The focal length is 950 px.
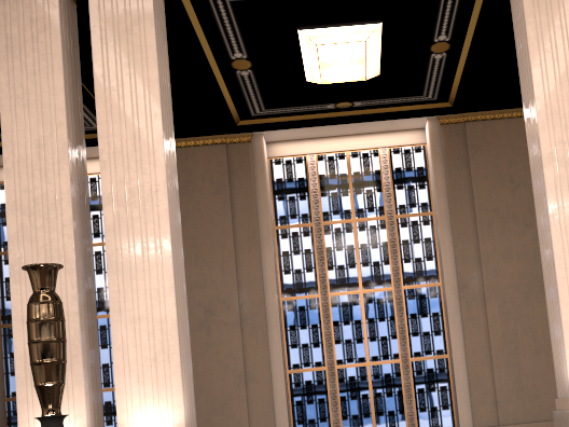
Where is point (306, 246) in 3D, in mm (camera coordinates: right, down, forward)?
(413, 614, 17688)

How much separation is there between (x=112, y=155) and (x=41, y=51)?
55.5 inches

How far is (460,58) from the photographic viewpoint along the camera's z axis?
49.2 ft

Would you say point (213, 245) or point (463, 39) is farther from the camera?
point (213, 245)

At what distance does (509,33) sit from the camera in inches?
541

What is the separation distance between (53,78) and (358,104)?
711 centimetres

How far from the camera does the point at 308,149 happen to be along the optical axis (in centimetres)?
1802

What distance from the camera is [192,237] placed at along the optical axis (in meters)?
17.2

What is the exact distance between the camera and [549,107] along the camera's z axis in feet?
33.8

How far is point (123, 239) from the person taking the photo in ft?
34.1

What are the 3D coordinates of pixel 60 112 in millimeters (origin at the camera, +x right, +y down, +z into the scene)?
(-2385, -1063, 10726)

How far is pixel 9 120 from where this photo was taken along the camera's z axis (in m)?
10.8

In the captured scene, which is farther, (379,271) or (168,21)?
(379,271)

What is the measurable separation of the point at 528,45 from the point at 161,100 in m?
4.07

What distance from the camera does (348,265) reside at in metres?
17.5

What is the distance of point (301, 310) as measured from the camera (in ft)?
57.2

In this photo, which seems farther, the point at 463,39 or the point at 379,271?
the point at 379,271

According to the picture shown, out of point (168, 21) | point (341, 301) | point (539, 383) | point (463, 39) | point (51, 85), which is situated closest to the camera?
point (51, 85)

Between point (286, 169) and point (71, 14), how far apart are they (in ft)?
23.4

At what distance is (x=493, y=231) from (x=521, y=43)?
6.41 meters

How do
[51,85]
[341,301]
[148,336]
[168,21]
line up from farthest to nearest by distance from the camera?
[341,301] > [168,21] > [51,85] > [148,336]

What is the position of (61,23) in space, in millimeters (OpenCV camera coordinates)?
(-2411, -2060, 11013)

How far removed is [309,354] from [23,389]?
25.7 feet
